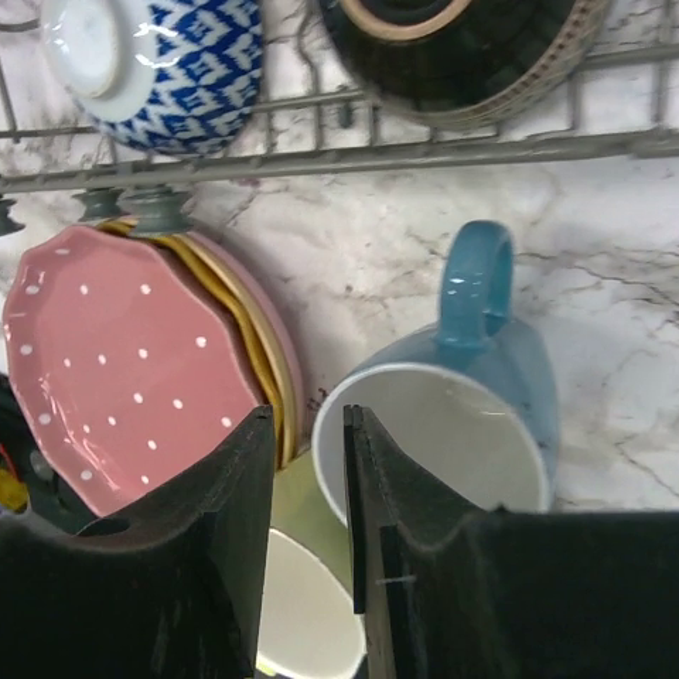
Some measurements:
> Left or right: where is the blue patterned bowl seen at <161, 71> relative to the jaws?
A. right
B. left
B
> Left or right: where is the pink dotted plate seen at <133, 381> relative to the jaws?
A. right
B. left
B
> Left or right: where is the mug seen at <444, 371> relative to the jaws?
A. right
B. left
A
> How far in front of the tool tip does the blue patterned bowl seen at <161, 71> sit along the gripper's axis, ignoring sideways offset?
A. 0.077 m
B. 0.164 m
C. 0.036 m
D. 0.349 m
B
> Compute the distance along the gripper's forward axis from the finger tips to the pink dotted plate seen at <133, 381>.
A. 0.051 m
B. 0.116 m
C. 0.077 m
B
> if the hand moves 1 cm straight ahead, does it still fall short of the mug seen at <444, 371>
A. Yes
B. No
A
